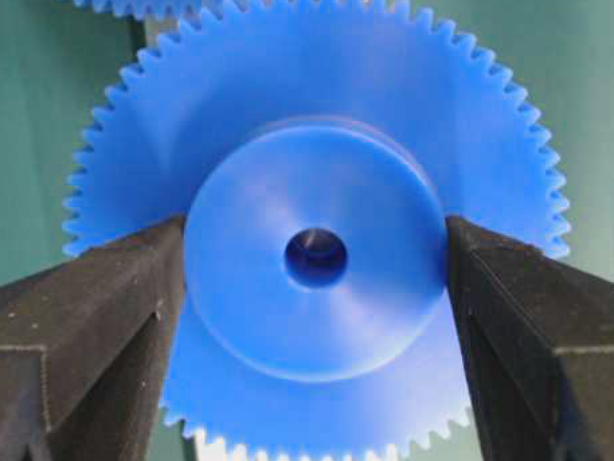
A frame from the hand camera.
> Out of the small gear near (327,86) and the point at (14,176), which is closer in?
The small gear near (327,86)
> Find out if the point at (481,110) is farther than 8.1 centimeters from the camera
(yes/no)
Yes
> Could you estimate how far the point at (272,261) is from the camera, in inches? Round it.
6 inches
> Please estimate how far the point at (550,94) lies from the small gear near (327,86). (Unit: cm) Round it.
11 centimeters
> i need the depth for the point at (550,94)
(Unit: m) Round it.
0.25 meters
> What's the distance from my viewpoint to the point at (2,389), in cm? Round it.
9 centimeters
